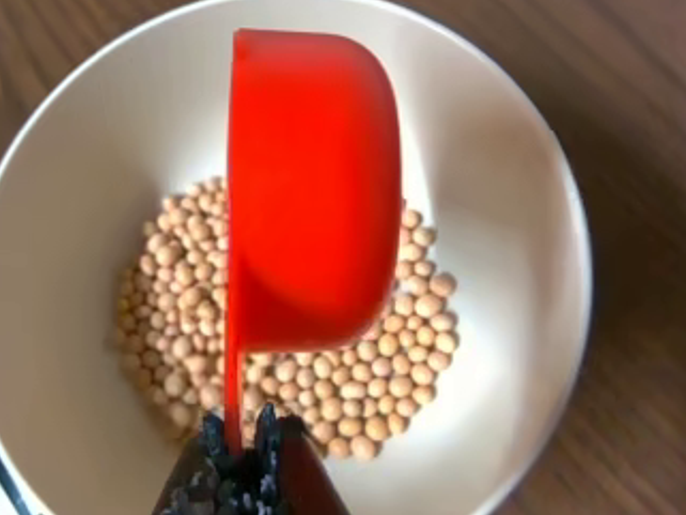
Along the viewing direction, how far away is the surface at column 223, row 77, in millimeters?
227 millimeters

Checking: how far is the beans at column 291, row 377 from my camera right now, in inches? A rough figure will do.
9 inches

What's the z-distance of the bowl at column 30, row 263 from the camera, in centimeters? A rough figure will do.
21 centimeters

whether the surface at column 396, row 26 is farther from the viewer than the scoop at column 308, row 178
yes

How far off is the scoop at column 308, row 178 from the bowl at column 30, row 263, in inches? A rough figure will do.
5 inches

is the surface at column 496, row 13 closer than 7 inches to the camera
no

